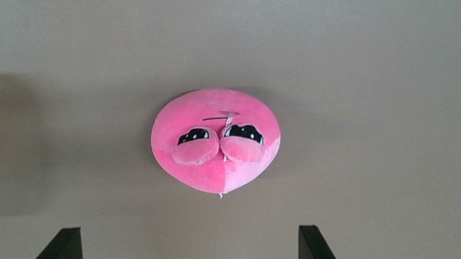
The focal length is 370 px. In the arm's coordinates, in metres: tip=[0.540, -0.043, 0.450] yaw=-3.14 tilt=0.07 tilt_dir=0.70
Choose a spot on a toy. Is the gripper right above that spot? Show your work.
Toy: at (215, 139)
Where the gripper would land: (219, 98)
Gap right in the image ~ -0.002 m
Gap up in the image ~ -0.035 m
Image right, in the arm's axes = (cos(yaw), sin(yaw)) = (cos(-3.14), sin(-3.14)) = (-1.000, -0.002)
Image up, in the arm's axes = (-sin(yaw), cos(yaw)) = (0.002, -1.000)
Move = gap right * image right + gap up * image up = -0.002 * (-1.000, -0.002) + (-0.035) * (0.002, -1.000) = (0.002, 0.035) m
New position = tip + move = (0.540, -0.043) + (0.002, 0.035) = (0.542, -0.008) m
Distance to move = sqrt(0.002**2 + 0.035**2) = 0.035 m
Lined up (within 0.02 m)? 0.035 >= 0.02, so no
